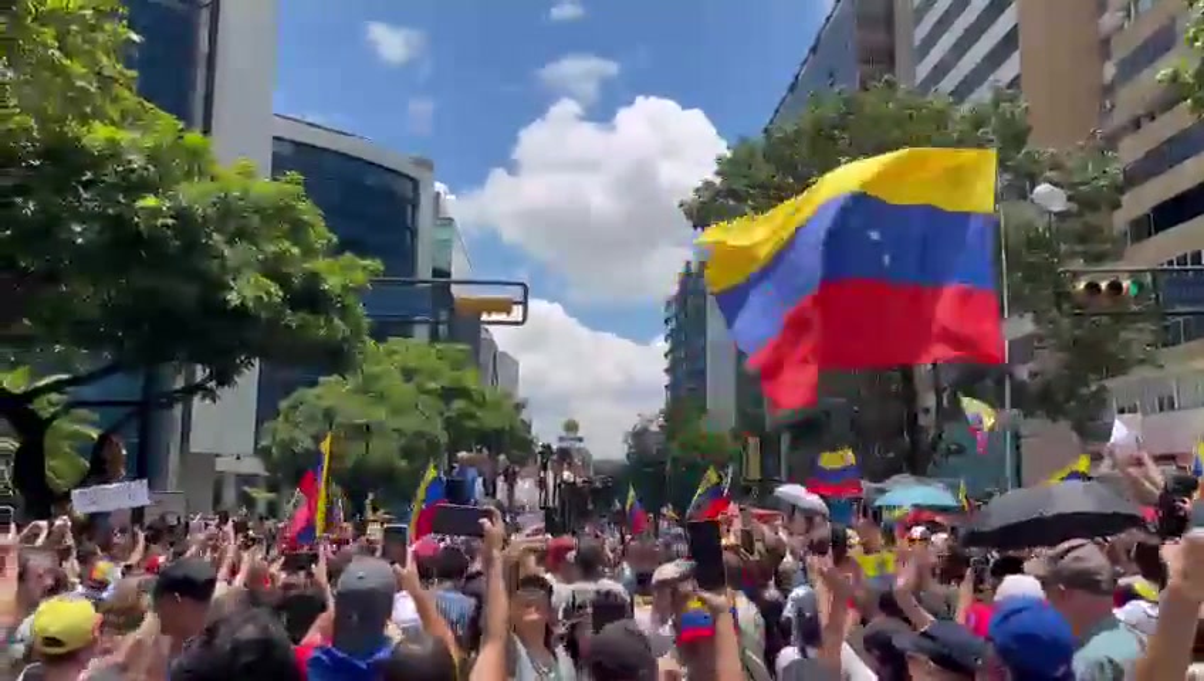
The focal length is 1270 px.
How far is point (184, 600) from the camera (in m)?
4.543
